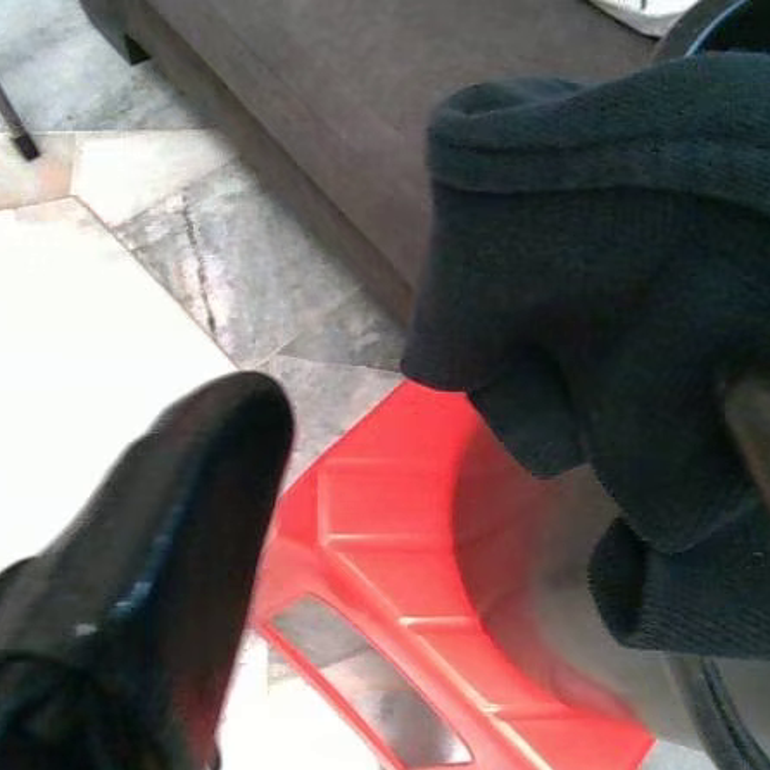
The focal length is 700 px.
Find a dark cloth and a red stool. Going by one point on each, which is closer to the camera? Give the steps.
Dark cloth: at (663, 232), depth ≈ 10.5 cm
Red stool: at (365, 603), depth ≈ 40.3 cm
Compare the depths: 10.5 < 40.3
Closer to the camera: dark cloth
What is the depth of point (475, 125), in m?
0.118
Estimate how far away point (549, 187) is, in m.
0.112
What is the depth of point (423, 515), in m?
0.424
